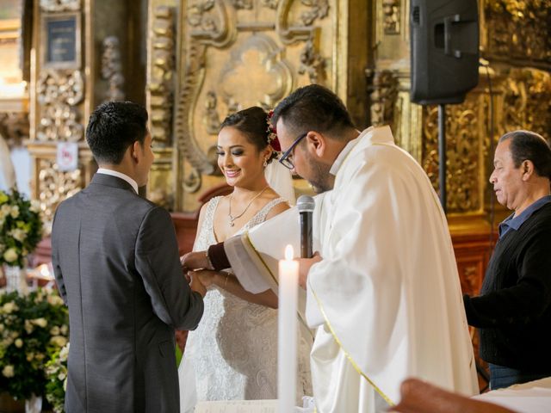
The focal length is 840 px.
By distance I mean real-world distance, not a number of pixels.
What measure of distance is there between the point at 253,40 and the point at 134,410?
13.1ft

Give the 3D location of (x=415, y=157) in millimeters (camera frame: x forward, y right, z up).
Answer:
(5977, 991, 350)

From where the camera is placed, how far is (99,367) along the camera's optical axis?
2779 mm

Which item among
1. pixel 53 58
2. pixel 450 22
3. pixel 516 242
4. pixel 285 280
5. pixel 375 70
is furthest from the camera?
pixel 53 58

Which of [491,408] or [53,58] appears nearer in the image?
[491,408]

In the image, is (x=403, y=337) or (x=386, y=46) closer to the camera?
(x=403, y=337)

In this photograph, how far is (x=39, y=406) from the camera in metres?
5.07

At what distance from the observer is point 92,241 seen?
2732 millimetres

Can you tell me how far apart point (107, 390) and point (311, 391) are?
966mm

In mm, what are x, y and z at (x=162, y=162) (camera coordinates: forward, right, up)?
(6605, -886, 347)

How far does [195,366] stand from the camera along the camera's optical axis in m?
3.53

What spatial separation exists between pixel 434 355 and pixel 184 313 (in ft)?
2.78

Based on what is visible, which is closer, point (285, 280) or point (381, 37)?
point (285, 280)

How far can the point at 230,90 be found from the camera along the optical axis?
6316 millimetres

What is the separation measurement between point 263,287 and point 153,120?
11.9ft

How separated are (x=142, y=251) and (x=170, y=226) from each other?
129 mm

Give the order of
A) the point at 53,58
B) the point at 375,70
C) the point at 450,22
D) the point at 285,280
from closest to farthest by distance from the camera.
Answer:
1. the point at 285,280
2. the point at 450,22
3. the point at 375,70
4. the point at 53,58

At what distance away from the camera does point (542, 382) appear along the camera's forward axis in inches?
87.0

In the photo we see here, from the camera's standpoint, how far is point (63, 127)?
7027mm

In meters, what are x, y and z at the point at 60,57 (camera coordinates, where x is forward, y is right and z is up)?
(7.04, -1.79, 1.25)

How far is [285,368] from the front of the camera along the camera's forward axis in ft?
4.28

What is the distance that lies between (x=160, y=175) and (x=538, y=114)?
122 inches

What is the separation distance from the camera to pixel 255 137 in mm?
3471
